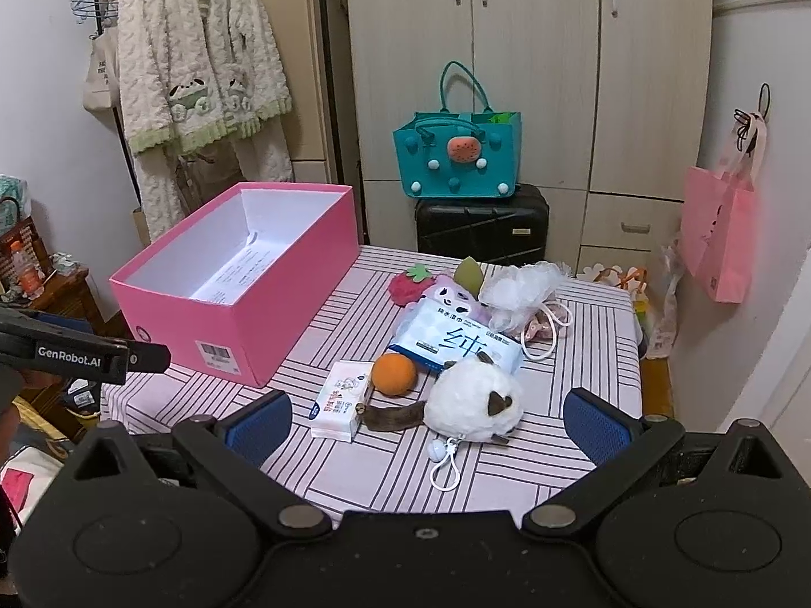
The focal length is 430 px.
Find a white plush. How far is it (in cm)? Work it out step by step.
Pixel: (459, 397)
Opposite edges: (433, 385), (518, 420)
Apparent size = sqrt((518 - 433)^2 + (420 - 385)^2) = 92 px
Real size: about 7.5 cm
Depth = focal length * real size / apparent size = 430 * 7.5 / 92 = 35.1 cm
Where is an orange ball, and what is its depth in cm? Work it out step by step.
Pixel: (392, 372)
Opposite edges: (370, 374), (417, 374)
Apparent size = 417 - 370 = 47 px
Real size: about 4.4 cm
Depth = focal length * real size / apparent size = 430 * 4.4 / 47 = 40.3 cm
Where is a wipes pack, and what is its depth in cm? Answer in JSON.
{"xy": [433, 336], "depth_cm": 41.9}
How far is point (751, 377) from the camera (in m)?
0.693
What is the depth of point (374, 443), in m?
0.360
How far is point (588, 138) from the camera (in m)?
1.103
